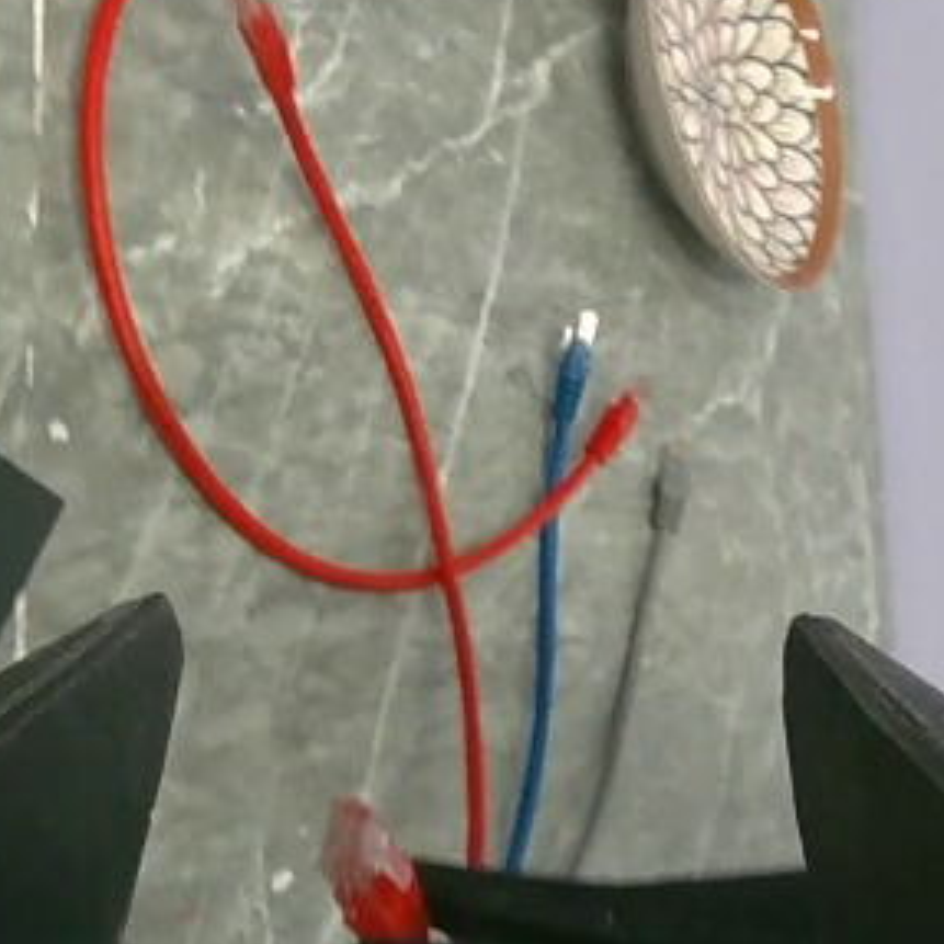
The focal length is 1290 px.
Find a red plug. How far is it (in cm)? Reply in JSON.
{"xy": [370, 869], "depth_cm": 21.0}
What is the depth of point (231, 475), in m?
0.37
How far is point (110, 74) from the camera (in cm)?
34.7
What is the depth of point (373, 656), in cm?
41.0
